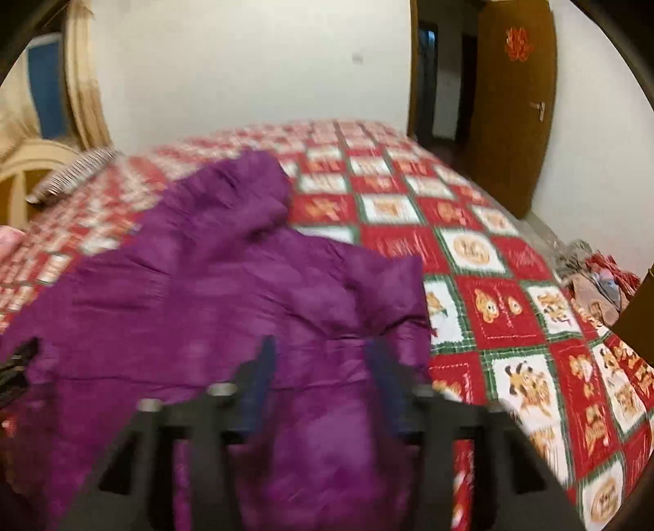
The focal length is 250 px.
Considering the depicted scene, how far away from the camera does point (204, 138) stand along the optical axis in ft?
3.077

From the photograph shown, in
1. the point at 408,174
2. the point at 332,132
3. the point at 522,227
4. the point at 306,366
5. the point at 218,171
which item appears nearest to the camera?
the point at 306,366

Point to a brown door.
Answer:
(511, 102)

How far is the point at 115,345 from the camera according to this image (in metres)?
0.166

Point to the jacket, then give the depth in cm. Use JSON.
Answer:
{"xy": [204, 286], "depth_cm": 21.5}

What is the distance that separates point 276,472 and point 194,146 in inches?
43.04

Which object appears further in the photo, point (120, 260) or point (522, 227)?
point (522, 227)

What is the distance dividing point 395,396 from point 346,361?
0.082m

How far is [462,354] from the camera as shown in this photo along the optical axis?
17.4cm

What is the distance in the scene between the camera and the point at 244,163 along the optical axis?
0.384 metres

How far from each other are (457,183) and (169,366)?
554 millimetres

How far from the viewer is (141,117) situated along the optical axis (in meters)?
1.367

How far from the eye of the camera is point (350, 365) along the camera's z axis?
0.495ft

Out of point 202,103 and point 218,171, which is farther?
point 202,103

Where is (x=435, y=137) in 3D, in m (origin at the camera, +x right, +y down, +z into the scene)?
(1.753, -2.135, 3.063)

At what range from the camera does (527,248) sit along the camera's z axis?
10.90 inches

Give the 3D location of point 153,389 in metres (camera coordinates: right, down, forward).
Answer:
(-0.122, 0.081, 0.140)

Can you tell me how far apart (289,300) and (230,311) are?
0.160 feet

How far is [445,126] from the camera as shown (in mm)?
2966
